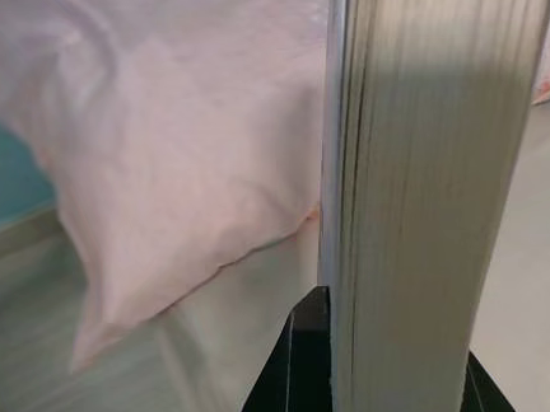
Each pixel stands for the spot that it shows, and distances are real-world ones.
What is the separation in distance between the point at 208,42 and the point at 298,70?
0.07 meters

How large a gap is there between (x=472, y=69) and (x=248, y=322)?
0.35m

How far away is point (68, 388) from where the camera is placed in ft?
2.70

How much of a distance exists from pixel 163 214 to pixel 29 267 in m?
0.66

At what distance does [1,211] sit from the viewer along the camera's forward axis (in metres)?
0.87

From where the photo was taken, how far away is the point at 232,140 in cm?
36.2

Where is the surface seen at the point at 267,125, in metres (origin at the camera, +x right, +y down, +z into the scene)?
(-0.005, -0.056, 0.370)

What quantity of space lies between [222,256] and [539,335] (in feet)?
0.75

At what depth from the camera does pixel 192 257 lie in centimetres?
35.7

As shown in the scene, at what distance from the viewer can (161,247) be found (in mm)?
348

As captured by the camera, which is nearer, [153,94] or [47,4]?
[153,94]

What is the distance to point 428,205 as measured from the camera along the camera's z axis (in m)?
0.05

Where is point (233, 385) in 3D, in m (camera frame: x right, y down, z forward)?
(-0.028, 0.124, 0.354)

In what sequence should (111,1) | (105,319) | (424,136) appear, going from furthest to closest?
(111,1) → (105,319) → (424,136)

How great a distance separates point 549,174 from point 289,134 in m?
0.25

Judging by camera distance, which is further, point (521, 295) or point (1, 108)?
point (1, 108)

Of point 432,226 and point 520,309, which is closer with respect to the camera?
point 432,226

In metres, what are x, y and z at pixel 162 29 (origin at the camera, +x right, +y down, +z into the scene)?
(-0.080, -0.126, 0.390)

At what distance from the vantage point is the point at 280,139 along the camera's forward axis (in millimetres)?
371

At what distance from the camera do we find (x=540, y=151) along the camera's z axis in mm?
467

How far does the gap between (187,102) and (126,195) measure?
0.247 ft

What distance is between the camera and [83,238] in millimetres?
355

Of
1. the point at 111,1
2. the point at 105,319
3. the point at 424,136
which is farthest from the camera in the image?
the point at 111,1
